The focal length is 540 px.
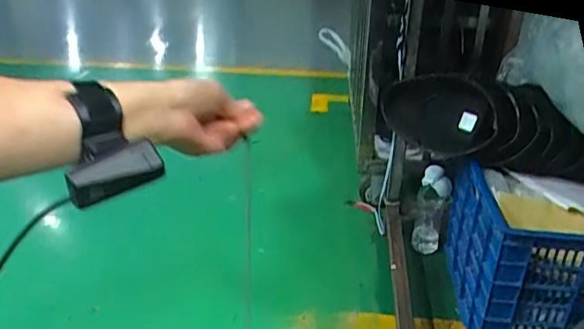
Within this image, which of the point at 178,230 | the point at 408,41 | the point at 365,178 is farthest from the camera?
the point at 365,178

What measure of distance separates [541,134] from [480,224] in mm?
215

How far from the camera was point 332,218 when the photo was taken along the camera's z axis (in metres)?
1.502

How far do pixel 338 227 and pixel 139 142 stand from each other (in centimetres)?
109.8

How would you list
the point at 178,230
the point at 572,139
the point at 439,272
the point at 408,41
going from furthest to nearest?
the point at 439,272 > the point at 408,41 > the point at 572,139 > the point at 178,230

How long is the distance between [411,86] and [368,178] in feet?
1.270

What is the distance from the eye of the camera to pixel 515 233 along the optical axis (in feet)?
3.074

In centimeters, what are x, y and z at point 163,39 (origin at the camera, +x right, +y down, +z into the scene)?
(-63.9, -62.0, 270.4)

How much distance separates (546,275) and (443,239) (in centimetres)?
40.1

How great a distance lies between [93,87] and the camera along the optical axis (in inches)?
16.68

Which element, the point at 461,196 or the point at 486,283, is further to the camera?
the point at 461,196

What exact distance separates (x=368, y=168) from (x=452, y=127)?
0.314 metres

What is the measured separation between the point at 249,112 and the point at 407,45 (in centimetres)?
77.5

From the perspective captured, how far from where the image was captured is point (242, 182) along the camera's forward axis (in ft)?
1.998

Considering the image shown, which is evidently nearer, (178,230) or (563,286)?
(178,230)

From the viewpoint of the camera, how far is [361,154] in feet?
5.037

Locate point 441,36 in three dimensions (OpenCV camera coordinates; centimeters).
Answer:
(36.8, -31.4, 133.8)

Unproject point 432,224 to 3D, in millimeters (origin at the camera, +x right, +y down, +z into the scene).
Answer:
(354, 151, 1373)

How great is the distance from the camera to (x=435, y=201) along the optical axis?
1343 millimetres

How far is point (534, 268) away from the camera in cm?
95.9

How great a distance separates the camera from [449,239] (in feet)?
4.317

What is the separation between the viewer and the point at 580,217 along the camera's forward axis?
999 mm

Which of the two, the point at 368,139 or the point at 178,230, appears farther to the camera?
the point at 368,139
